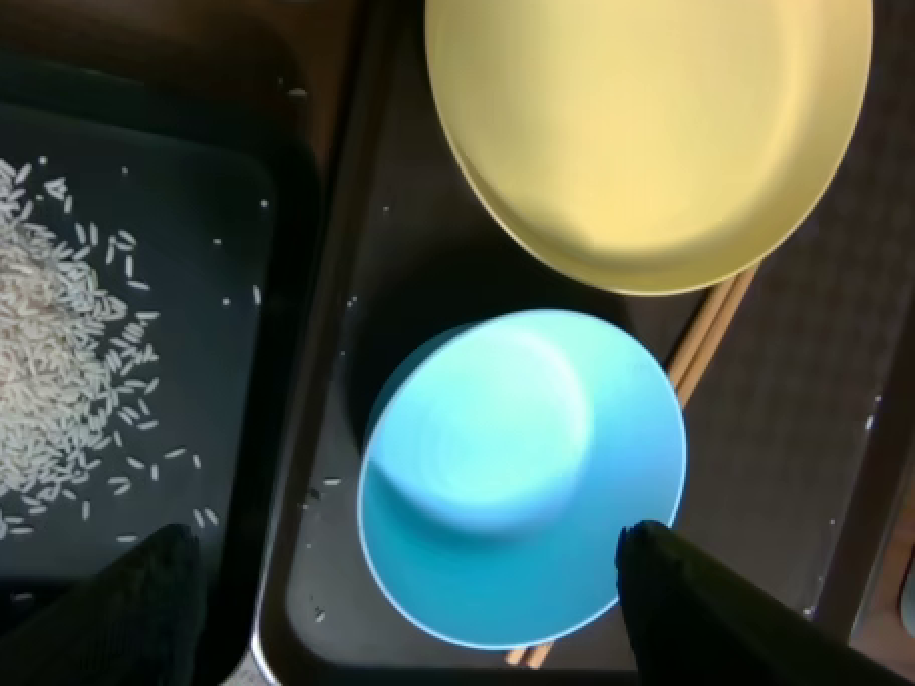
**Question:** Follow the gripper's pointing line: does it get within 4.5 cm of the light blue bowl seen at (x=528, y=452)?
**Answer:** No.

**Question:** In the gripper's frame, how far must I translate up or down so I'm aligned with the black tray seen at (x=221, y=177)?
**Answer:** Up 2.1 cm.

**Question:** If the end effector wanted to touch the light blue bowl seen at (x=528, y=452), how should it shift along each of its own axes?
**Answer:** Right 4.9 cm, then down 8.9 cm, then forward 14.3 cm.

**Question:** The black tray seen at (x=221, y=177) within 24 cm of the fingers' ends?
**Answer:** Yes.

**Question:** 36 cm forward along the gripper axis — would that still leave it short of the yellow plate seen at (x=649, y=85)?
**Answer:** No.

